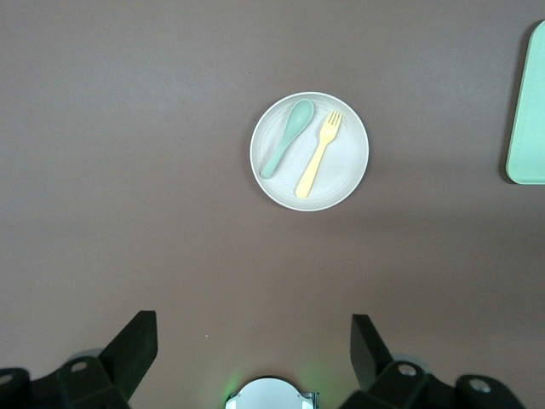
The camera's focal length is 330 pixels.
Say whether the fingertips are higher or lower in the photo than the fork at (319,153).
lower
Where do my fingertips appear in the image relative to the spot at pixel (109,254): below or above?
below
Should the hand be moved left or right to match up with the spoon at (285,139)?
right
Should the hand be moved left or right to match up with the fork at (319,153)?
right
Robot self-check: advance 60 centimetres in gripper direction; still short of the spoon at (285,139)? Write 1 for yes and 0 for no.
0
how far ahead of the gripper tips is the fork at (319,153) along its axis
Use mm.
419
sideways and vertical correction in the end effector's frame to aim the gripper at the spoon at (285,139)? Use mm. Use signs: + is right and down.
(27, -144)
